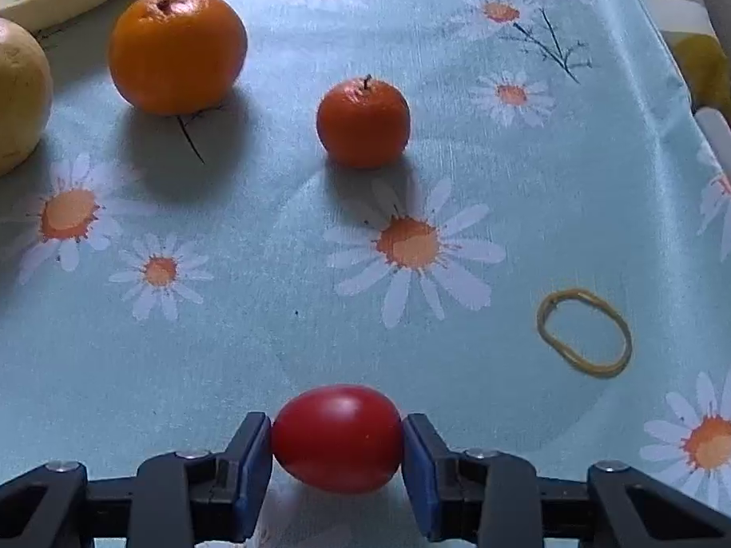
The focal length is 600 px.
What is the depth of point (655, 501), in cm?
7.7
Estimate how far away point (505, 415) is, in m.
0.178
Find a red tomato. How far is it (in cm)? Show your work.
Location: (337, 438)
Endpoints: (337, 384), (337, 494)
Size in the image = 494 - 384 = 110 px
Physical size ~ 2.6 cm
Distance from the camera = focal length * physical size / size in the image = 600 * 2.6 / 110 = 14.2 cm
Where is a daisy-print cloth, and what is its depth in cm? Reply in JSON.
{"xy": [324, 242], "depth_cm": 21.3}
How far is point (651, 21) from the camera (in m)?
0.276
